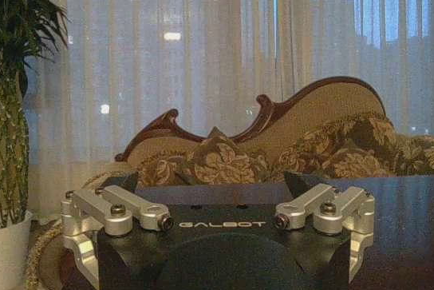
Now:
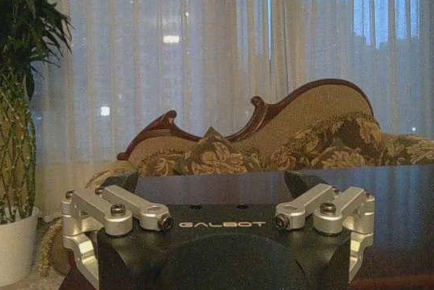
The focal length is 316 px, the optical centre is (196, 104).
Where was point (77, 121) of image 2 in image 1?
[74, 120]
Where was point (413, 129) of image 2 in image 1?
[426, 130]
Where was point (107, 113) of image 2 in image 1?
[106, 112]
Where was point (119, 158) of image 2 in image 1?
[117, 159]
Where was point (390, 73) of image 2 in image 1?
[400, 72]
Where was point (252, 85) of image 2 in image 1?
[257, 84]
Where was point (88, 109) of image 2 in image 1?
[85, 108]
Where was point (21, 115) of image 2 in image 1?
[13, 113]
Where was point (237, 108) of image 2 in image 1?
[242, 107]
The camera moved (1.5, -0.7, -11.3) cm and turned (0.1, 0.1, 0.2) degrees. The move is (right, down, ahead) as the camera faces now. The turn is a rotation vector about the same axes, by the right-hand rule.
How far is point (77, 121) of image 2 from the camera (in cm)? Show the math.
In image 1: (74, 120)
Lens distortion: small
With the camera's turn undone = (74, 120) rotated by (-0.1, -0.1, -0.2) degrees = (73, 121)
Shift in x = 73 − 77 = -4 px, too small to triangulate
Estimated depth ≈ 256.7 cm
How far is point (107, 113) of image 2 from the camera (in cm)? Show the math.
In image 1: (106, 112)
Lens distortion: small
With the camera's turn undone = (106, 112) rotated by (-0.1, -0.1, -0.2) degrees = (105, 113)
Shift in x = 105 − 107 = -2 px, too small to triangulate
Estimated depth ≈ 259.7 cm
